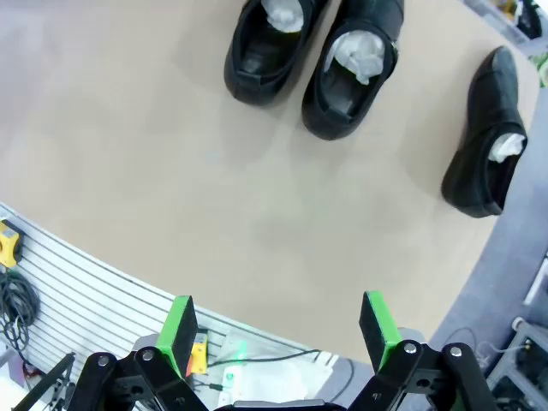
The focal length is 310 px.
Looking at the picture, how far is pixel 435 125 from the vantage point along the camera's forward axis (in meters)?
0.383

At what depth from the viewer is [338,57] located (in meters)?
0.318

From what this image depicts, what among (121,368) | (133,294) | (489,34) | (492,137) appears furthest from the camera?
(133,294)

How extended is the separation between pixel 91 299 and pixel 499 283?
1911 mm

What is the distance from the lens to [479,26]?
35.0 centimetres

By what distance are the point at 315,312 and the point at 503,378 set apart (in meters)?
1.916

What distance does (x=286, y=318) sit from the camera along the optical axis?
43.4 centimetres

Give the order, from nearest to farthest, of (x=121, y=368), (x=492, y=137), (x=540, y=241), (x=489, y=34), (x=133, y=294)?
(x=121, y=368), (x=492, y=137), (x=489, y=34), (x=133, y=294), (x=540, y=241)

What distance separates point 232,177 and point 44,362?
0.761 m

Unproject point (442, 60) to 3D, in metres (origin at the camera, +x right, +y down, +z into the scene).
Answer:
(0.242, -0.216, 0.364)

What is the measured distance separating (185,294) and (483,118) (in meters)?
0.479

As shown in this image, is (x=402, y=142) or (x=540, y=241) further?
(x=540, y=241)

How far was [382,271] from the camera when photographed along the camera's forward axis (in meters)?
0.424

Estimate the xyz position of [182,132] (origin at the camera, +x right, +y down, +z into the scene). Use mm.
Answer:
(-116, -100, 377)

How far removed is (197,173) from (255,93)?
13.8 centimetres

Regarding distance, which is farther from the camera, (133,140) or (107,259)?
(107,259)

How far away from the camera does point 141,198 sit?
0.392m

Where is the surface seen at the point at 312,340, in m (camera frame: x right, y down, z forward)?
(0.058, 0.197, 0.444)

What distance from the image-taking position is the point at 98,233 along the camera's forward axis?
401mm

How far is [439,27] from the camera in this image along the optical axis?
0.353 m

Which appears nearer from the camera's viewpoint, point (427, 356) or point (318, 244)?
point (427, 356)

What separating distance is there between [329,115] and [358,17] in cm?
12.4

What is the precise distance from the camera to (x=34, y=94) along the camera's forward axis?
0.353m
